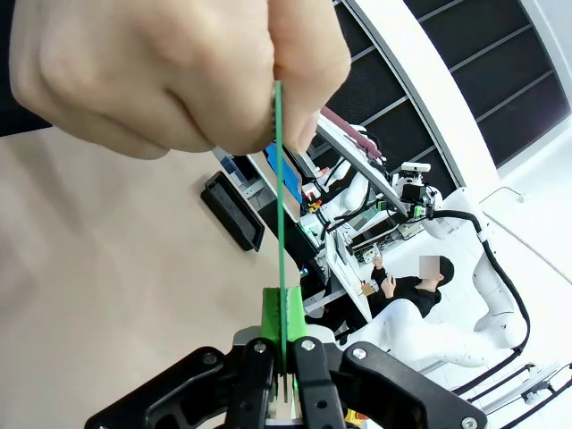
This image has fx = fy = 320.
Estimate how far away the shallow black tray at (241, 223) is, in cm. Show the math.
Actual span ≈ 19.1 cm
Edge pixels: (208, 180), (260, 245)
Span in the image = √((260 - 208)² + (245 - 180)²) = 83 px
Distance = focal length · actual span / span in the image = 320 · 19.1 / 83 = 73.6 cm
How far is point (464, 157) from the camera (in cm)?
424.6
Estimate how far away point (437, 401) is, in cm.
7.8
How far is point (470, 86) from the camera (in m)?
3.951
